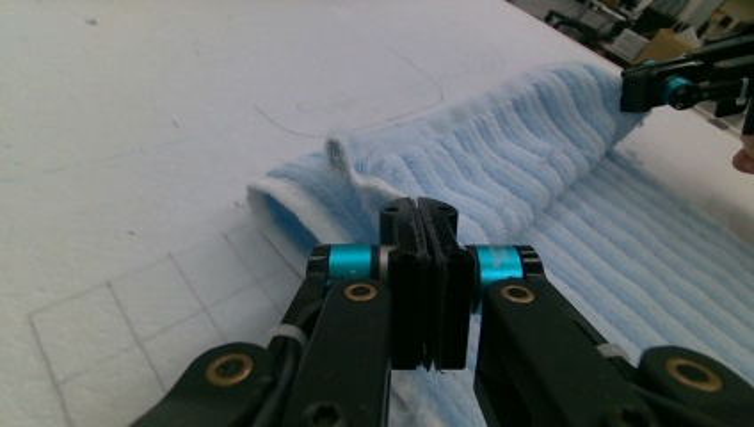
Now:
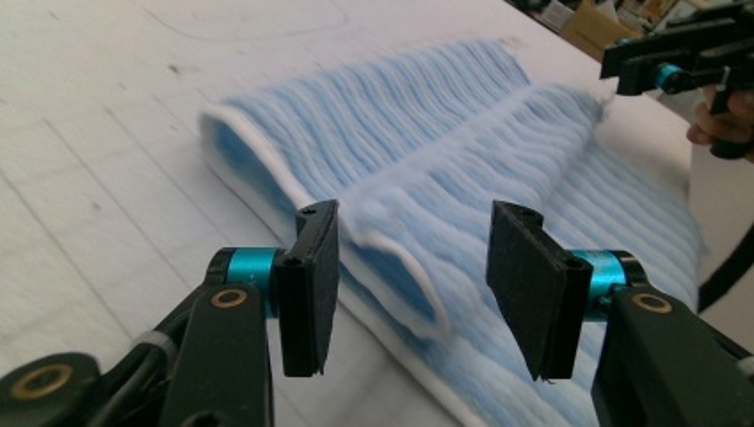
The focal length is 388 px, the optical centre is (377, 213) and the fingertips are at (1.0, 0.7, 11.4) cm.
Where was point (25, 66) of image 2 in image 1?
[151, 188]
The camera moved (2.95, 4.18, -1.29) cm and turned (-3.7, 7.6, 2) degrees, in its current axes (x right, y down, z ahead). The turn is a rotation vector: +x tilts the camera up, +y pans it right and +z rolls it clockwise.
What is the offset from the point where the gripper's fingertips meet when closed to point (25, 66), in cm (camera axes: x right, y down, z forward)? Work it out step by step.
Match in image 1: (151, 188)
Lens distortion: small
Corrected for the turn = (151, 188) rotated by (3.7, -7.6, -2) degrees = (73, 169)
Shift in y = 169 - 66 = 103 px
Pixels from centre = 169 - 213 = -44 px
Depth = (focal length × move down - pixels from centre × move ahead) / shift = (388 × 4.18 - (-44) × (-1.29)) / 103 = (1621.84 - 56.76) / 103 = 1565.08 / 103 = 15.2 cm
Right of the camera = (x - centre x) × depth / focal length = (25 - 377) × 15.2 / 388 = -13.8 cm
Down from the camera = (y - centre y) × depth / focal length = (66 - 213) × 15.2 / 388 = -5.8 cm
Offset = (right, down, depth) - fingertips = (-13.8, -5.8, 15.2) - (1.0, 0.7, 11.4) = (-14.8, -6.5, 3.8) cm
Would the fingertips close on that exact spot? no
